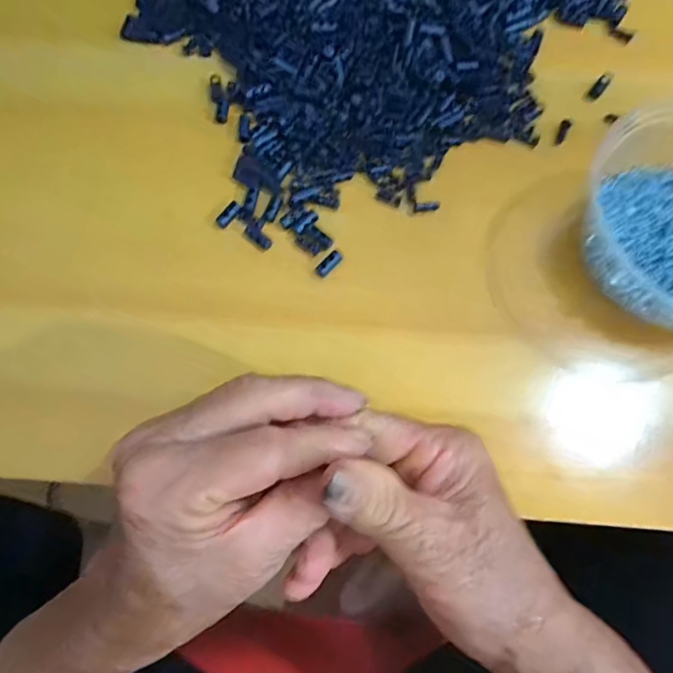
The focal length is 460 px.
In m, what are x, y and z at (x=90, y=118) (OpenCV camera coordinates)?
(-0.259, -0.229, 0.481)

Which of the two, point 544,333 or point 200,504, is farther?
point 544,333

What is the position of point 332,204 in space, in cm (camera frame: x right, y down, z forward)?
(-0.3, -8.5, 29.3)

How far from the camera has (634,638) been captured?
1.114 ft

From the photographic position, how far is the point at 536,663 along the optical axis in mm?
169

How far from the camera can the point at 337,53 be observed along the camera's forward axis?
314 millimetres

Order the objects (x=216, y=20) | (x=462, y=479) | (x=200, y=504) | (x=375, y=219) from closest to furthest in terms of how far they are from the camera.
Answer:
(x=200, y=504) → (x=462, y=479) → (x=375, y=219) → (x=216, y=20)

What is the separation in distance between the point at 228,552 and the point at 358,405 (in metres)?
0.075

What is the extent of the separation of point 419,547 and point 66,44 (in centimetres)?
53.2

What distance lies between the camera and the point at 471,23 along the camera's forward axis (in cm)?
31.7

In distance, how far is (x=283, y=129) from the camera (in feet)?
0.992

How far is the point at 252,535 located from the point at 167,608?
0.122 ft

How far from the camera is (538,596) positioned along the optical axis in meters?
0.169

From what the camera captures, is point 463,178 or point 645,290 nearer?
point 645,290

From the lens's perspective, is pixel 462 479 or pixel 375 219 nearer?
pixel 462 479

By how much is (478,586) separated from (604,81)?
333mm

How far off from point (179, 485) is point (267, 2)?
33.3cm

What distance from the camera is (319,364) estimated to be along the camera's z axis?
27.7 cm

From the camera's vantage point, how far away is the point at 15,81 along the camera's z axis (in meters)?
0.382

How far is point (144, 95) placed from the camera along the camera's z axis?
0.542 metres

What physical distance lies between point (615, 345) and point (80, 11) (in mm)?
558

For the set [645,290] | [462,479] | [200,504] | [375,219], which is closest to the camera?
[200,504]

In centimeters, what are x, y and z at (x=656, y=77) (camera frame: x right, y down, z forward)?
(22.3, -18.0, 31.8)
